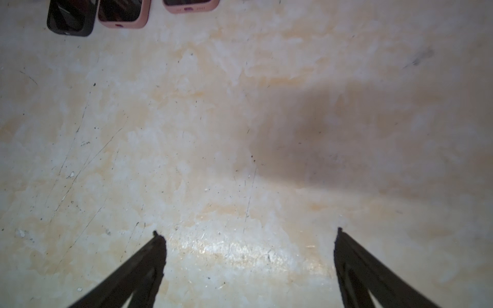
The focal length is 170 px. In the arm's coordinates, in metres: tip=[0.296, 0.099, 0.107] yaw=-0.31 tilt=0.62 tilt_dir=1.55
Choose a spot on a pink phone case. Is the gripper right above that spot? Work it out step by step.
Pink phone case: at (139, 22)
Where the gripper would land: (265, 211)
Error right in the image ≈ -0.158 m
Error up in the image ≈ 0.220 m
Image right, in the arm's axes = (cos(yaw), sin(yaw)) = (cos(-0.31), sin(-0.31)) = (0.952, -0.305)
Image up, in the arm's axes = (-sin(yaw), cos(yaw)) = (0.305, 0.952)
Move = error right × image right + error up × image up = -0.158 × (0.952, -0.305) + 0.220 × (0.305, 0.952) = (-0.083, 0.258) m
New position = tip + move = (0.296, 0.099) + (-0.083, 0.258) = (0.213, 0.357) m
Length of the move = √((-0.083)² + 0.258²) = 0.271 m
Lined up (within 0.02 m)? 0.271 ≥ 0.02, so no
